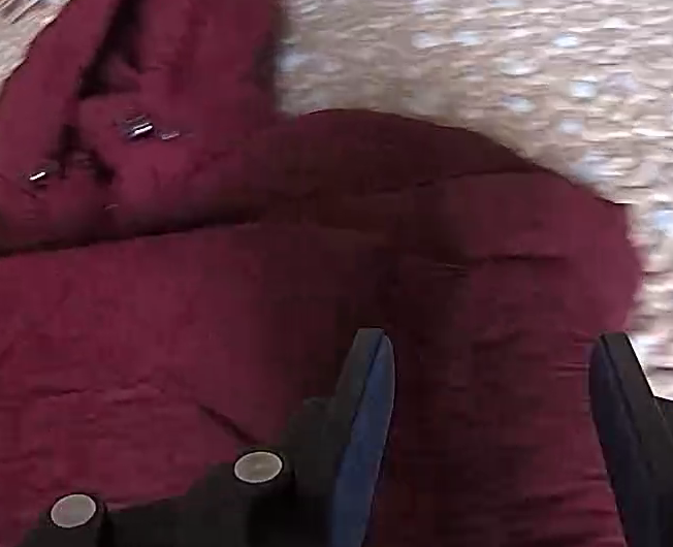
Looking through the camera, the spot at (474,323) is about 20.9 centimeters away.
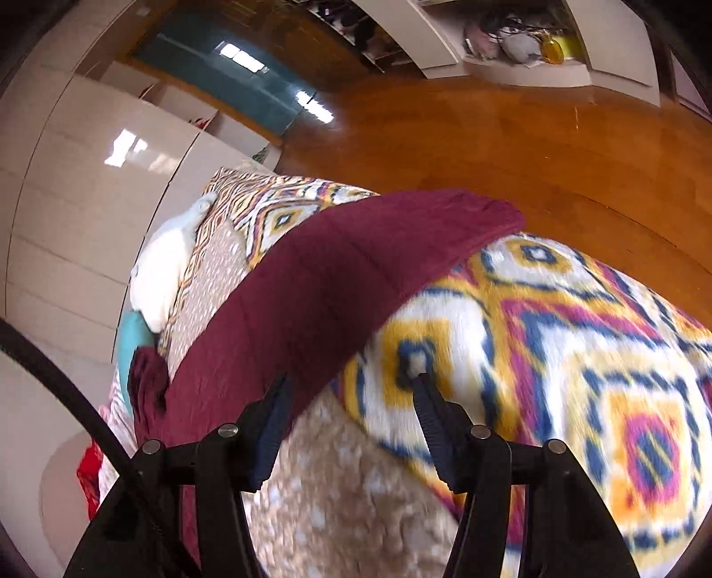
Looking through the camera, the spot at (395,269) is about 16.6 centimeters away.
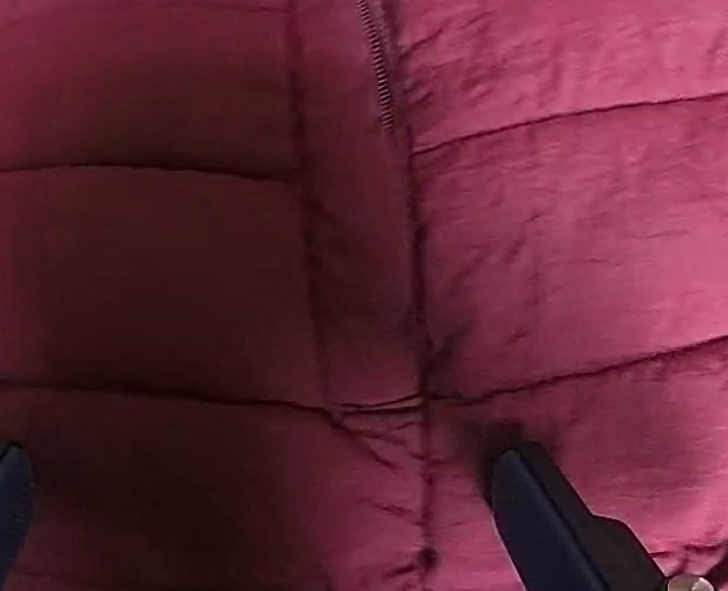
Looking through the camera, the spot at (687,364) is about 12.0 centimeters away.
